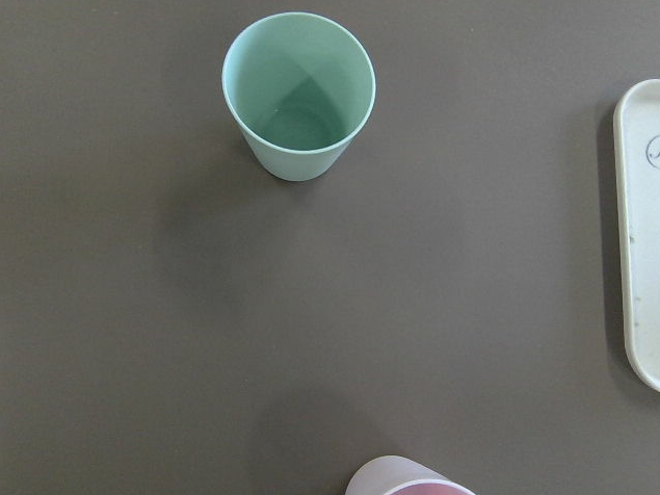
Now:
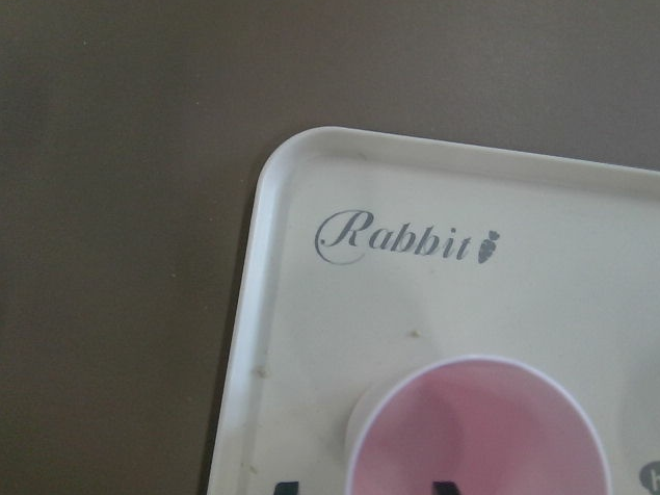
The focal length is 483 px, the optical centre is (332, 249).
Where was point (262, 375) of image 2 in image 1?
[633, 241]
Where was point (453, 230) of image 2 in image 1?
out of view
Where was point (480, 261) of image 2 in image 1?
out of view
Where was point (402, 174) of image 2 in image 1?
out of view
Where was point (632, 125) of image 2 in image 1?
out of view
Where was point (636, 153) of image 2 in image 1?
out of view
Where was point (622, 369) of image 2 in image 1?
out of view
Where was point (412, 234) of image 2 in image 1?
out of view
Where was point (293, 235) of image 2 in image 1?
[632, 152]
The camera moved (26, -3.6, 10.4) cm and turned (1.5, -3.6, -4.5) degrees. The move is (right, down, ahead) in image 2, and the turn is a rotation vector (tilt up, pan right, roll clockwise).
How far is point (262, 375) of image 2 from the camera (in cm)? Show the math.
Match in image 1: (633, 241)
Lens distortion: small
With the camera's turn undone = (633, 241) rotated by (-1.5, 3.6, 4.5) degrees = (676, 279)
Shift in x = 676 - 262 = 414 px
Pixels from centre = 676 - 332 = 344 px
Depth = (focal length × move right - pixels from centre × move ahead) / shift = (483 × 26 - 344 × 10.4) / 414 = (12558 - 3577.6) / 414 = 8980.4 / 414 = 21.7 cm
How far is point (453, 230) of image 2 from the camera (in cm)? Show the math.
Match in image 1: out of view, so can't triangulate
Estimated depth ≈ 23.3 cm
